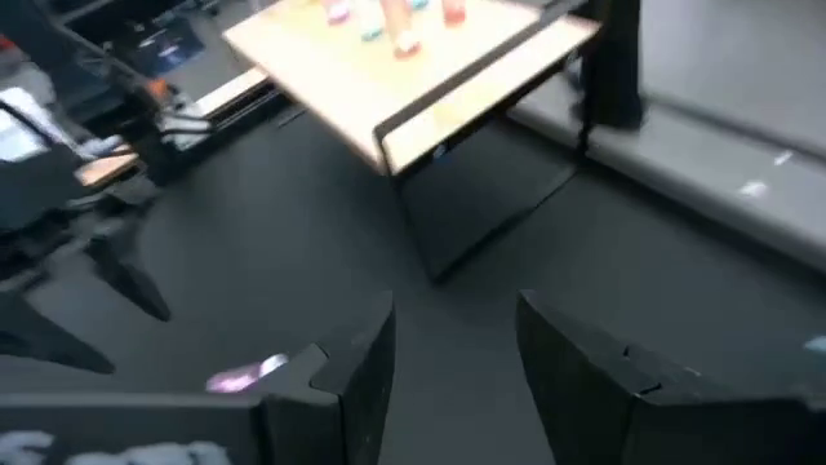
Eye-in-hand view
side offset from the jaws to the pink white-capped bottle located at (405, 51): Left 19 millimeters
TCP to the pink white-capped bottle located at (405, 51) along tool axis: 300 millimeters
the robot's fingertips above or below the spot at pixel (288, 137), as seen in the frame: Below
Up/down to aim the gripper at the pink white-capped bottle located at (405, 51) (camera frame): Up
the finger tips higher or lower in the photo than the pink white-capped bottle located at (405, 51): Lower
